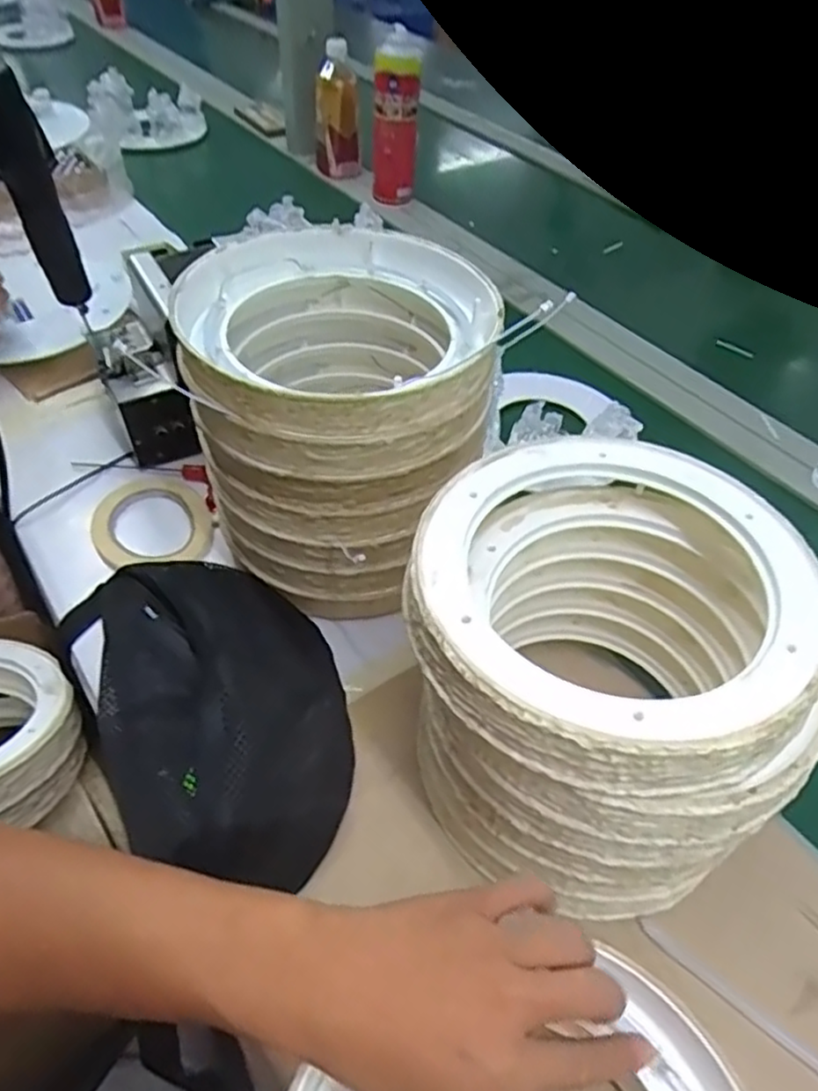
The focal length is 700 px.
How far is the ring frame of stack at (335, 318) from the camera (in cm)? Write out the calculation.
Edges: (169, 308), (504, 308)
Real size ~ 22.6 cm
Apparent size = 504 - 169 = 335 px
Depth = focal length * real size / apparent size = 700 * 22.6 / 335 = 47.2 cm
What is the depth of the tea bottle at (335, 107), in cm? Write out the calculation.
Edges: (333, 35), (338, 180)
Real size ~ 22.3 cm
Apparent size = sqrt((338 - 333)**2 + (180 - 35)**2) = 145 px
Depth = focal length * real size / apparent size = 700 * 22.3 / 145 = 107.7 cm
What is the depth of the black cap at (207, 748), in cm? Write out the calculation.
Edges: (209, 562), (211, 876)
Real size ~ 21.2 cm
Apparent size = sqrt((211 - 209)**2 + (876 - 562)**2) = 314 px
Depth = focal length * real size / apparent size = 700 * 21.2 / 314 = 47.3 cm
